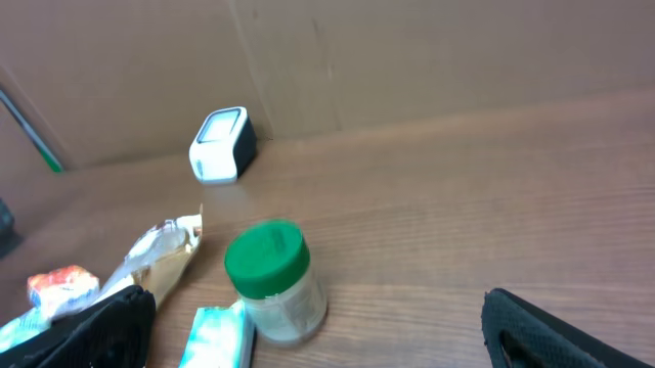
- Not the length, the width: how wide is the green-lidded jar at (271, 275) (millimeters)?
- 55 millimeters
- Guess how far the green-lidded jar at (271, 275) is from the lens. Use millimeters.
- 238 millimeters
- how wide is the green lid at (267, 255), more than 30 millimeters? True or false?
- true
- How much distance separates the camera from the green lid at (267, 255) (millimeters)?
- 253 millimeters
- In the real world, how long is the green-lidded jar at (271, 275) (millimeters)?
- 102 millimeters
